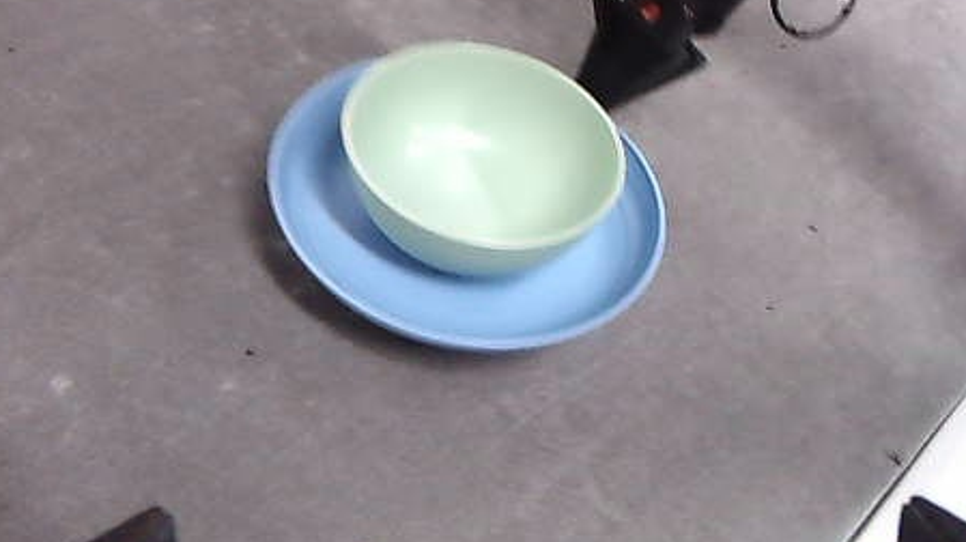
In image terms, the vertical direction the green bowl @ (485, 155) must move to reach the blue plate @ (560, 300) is down.
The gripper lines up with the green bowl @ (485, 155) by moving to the left.
